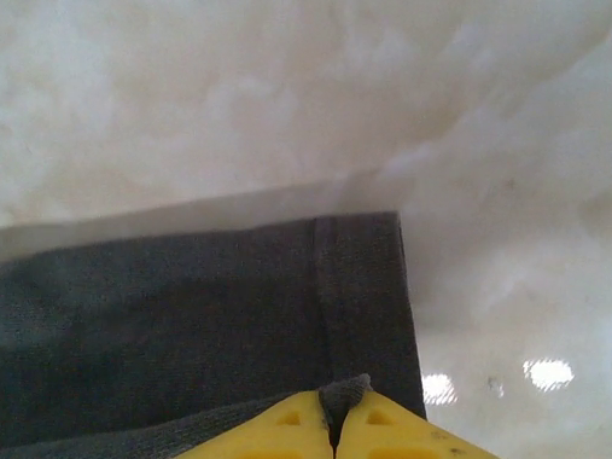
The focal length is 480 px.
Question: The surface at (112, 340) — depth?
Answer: 15.2cm

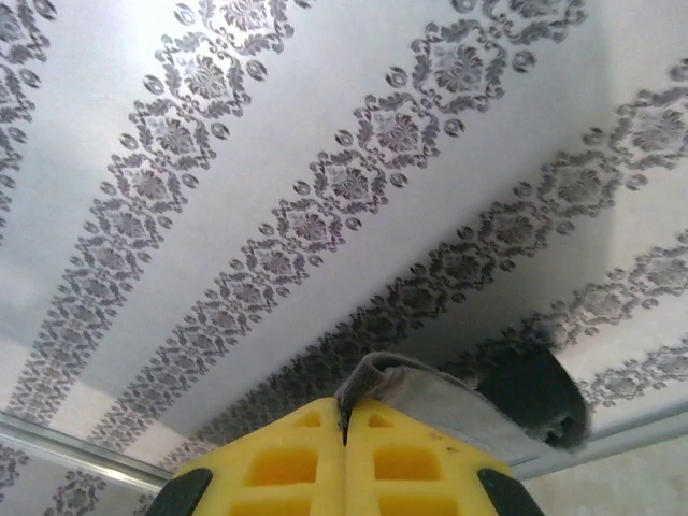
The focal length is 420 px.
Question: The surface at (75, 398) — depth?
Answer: 64.8cm

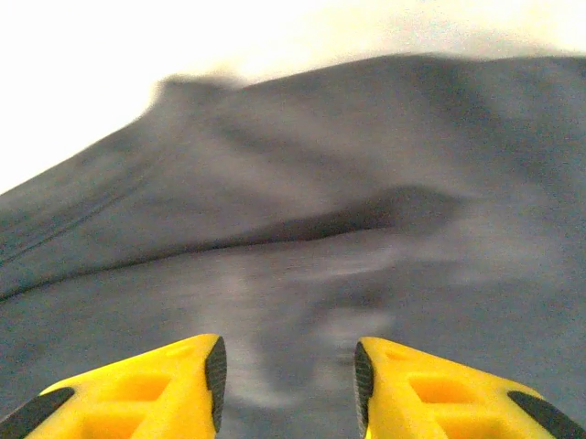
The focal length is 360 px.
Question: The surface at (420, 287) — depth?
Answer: 18.3cm

